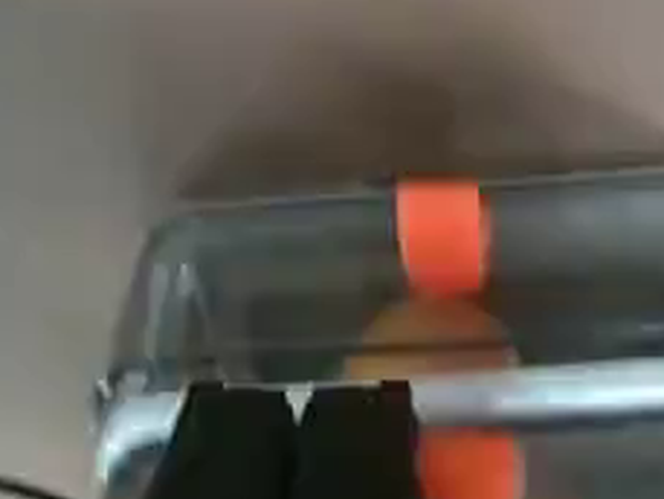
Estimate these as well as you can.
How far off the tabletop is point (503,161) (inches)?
0.0

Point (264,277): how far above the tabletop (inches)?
0.9

